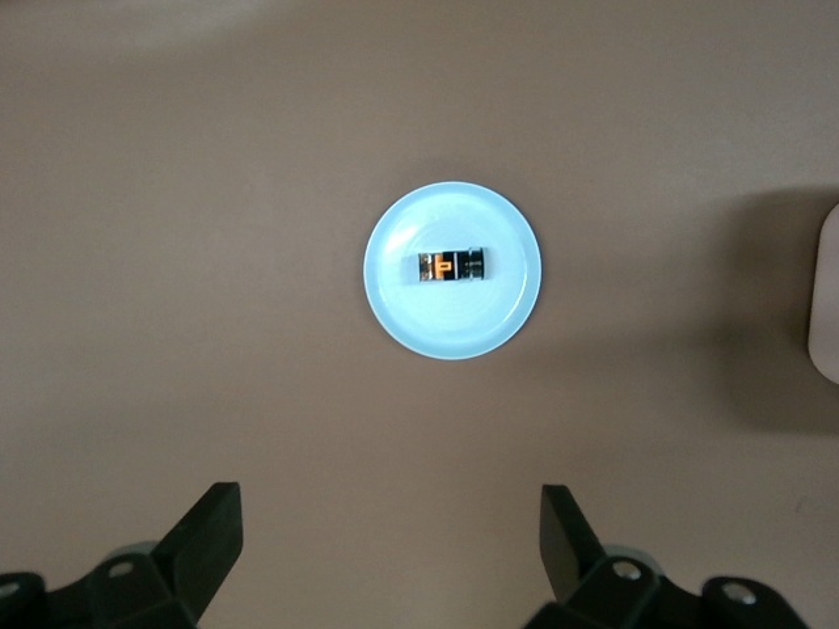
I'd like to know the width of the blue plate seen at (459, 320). Around 7.3in across.
